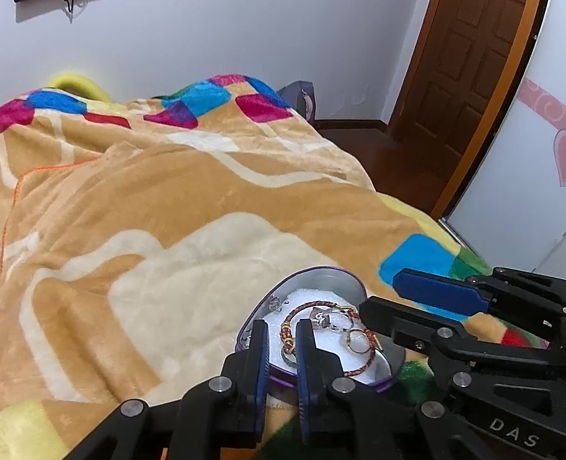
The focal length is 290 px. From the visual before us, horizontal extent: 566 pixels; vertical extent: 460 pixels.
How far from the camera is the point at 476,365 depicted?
0.079m

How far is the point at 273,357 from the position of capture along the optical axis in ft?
0.485

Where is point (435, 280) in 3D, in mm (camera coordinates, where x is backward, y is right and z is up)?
(-143, 85, -26)

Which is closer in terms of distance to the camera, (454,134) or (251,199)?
(251,199)

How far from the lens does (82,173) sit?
0.300 m

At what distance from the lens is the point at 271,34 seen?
4.010 ft

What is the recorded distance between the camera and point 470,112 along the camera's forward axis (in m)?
1.378

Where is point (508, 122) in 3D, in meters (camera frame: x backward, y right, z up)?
(-0.787, 0.839, 0.427)

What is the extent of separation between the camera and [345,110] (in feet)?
6.043

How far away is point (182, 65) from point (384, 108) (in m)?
1.518

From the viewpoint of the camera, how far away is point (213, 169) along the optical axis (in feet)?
0.954

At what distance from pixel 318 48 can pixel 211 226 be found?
1566mm

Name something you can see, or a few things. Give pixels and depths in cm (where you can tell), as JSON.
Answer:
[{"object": "purple heart-shaped tin", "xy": [255, 315]}, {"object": "wooden door", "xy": [467, 61], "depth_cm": 127.3}, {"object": "gold ring", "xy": [356, 341]}, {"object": "orange patchwork blanket", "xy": [152, 216], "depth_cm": 23.4}]

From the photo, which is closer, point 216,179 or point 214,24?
point 216,179

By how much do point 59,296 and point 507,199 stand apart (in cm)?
127.0

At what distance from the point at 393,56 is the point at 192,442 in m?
2.199

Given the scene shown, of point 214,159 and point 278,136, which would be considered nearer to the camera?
point 214,159

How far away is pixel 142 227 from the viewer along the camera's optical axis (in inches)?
8.93
